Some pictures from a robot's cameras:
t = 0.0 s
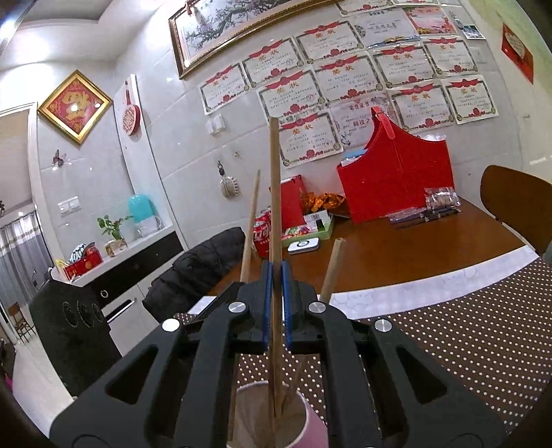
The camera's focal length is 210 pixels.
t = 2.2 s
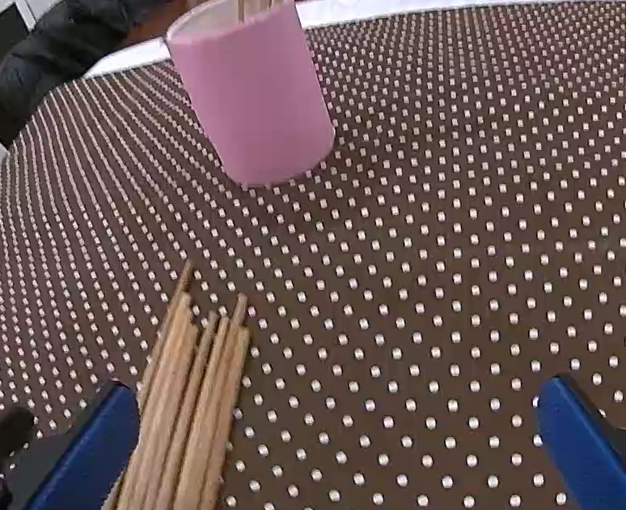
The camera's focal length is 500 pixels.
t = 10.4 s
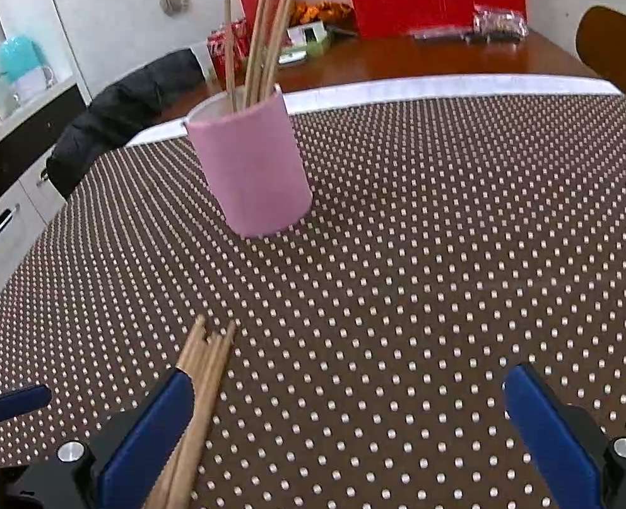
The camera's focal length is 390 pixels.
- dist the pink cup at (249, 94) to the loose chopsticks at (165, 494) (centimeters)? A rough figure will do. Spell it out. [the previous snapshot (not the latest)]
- twenty-two centimetres
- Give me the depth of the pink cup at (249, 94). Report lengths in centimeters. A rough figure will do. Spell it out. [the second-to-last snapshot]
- twenty-eight centimetres
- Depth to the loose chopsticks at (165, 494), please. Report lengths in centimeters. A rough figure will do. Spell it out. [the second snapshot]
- nineteen centimetres
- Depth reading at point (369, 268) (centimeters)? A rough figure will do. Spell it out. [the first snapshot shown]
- forty-three centimetres
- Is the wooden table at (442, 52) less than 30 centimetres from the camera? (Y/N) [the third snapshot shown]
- N
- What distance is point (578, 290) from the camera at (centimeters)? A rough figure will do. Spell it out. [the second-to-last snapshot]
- twenty-one centimetres
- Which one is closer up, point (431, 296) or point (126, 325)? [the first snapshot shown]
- point (431, 296)
